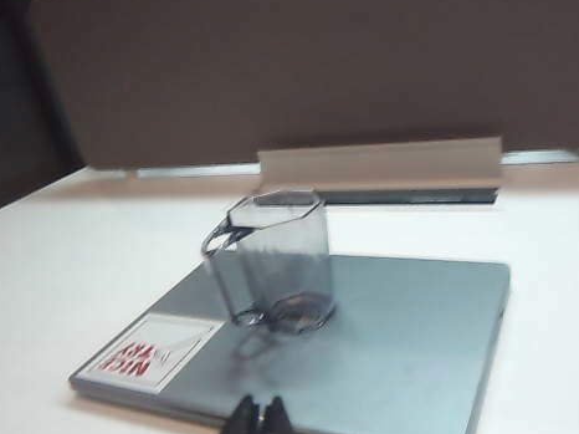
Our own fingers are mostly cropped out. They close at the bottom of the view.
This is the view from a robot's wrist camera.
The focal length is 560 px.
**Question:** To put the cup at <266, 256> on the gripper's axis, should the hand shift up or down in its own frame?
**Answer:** Down.

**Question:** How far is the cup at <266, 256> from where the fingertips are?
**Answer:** Roughly 34.2 centimeters.

